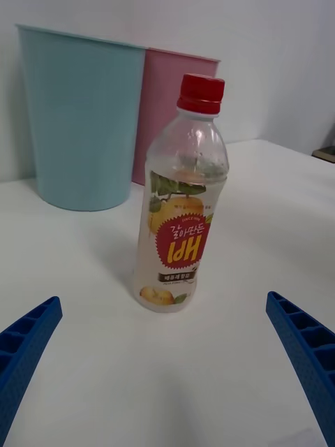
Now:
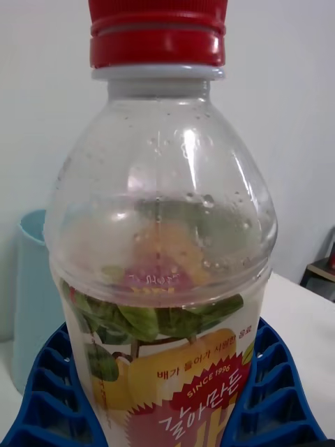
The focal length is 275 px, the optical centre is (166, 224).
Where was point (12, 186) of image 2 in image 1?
out of view
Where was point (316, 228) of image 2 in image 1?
[325, 106]
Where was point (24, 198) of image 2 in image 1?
[17, 13]
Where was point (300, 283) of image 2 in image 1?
hidden
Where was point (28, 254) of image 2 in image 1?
[31, 49]
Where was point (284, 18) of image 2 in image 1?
out of view
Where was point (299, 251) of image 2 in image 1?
[306, 131]
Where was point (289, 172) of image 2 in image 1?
[298, 24]
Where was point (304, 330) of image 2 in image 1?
[303, 178]
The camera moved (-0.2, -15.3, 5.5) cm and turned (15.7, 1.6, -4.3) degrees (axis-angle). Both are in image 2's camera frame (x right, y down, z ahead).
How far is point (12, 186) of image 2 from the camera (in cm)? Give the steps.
Match in image 1: out of view, so can't triangulate
Depth: about 35.6 cm
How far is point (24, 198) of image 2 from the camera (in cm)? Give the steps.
Match in image 1: (17, 13)
Lens distortion: small
Without the rotation = (17, 13) rotated by (-15.7, -1.6, 4.3) degrees = (42, 103)
Parallax in y = 103 - 198 = -95 px
Pixels from centre = 103 - 224 = -121 px
Depth = (focal length * move down - pixels from centre * move ahead) / parallax = (275 * (-15.3) - (-121) * 5.5) / (-95) = (-4207.5 - (-665.5)) / (-95) = -3542 / (-95) = 37.3 cm
